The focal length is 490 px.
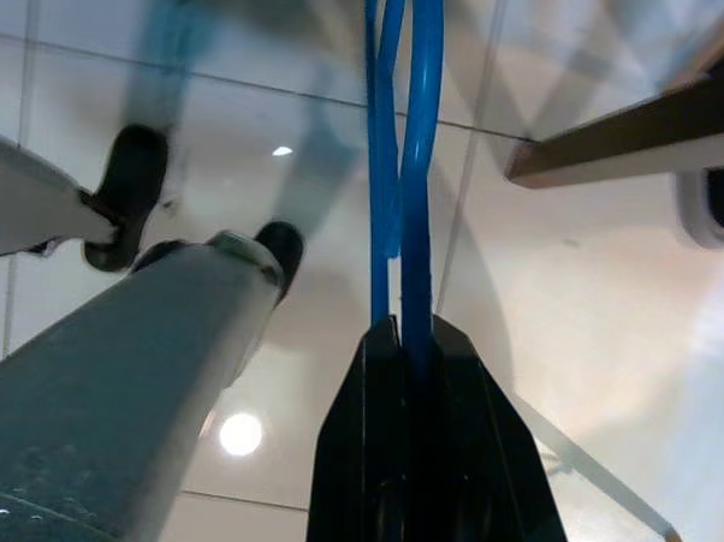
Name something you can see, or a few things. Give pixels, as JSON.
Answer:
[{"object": "blue wire hanger", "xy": [416, 165]}]

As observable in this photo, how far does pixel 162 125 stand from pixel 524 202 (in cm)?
46.2

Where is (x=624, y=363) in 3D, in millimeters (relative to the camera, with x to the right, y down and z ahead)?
(363, 128, 658)

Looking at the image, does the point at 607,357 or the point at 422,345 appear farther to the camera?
the point at 607,357

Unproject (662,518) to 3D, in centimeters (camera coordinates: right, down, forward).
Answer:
(44.0, 36.3, 69.9)

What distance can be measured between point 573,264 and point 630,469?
0.318 metres

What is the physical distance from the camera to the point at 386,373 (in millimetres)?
80

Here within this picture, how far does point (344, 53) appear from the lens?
569mm

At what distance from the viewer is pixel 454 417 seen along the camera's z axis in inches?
2.81

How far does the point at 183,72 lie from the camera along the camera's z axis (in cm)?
58.1

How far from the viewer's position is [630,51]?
574 millimetres

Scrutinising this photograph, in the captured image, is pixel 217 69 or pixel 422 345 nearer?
pixel 422 345

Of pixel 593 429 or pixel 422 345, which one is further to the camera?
pixel 593 429

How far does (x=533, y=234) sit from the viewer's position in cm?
62.0

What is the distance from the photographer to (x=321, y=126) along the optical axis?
0.592 metres

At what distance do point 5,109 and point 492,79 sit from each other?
597mm

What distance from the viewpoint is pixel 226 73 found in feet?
1.933

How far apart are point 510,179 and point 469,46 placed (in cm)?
17.1
